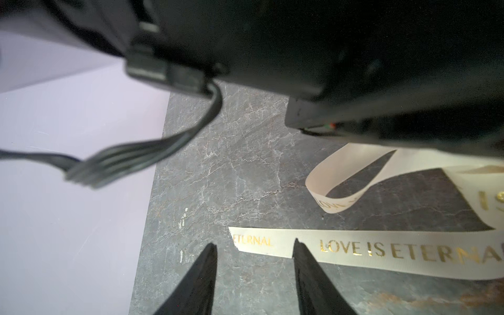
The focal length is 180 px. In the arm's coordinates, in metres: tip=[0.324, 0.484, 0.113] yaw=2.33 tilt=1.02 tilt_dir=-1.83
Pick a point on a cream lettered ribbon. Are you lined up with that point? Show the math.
Cream lettered ribbon: at (459, 255)
Spot straight below the gripper: (321, 237)
Gap right in the picture ≈ 0.088 m
Gap up in the picture ≈ -0.006 m
Picture right, in the arm's axes = (cos(yaw), sin(yaw)) = (cos(2.33), sin(2.33)) = (-0.688, 0.725)
Picture up, in the arm's axes = (-sin(yaw), cos(yaw)) = (-0.725, -0.688)
Move = gap right * picture right + gap up * picture up = 0.088 * (-0.688, 0.725) + (-0.006) * (-0.725, -0.688) = (-0.056, 0.068) m
Target = tip + move = (0.324, 0.484) + (-0.056, 0.068) = (0.268, 0.552) m
Distance to move = sqrt((-0.056)^2 + 0.068^2) = 0.088 m
Lined up (within 0.02 m)? 0.088 >= 0.02, so no
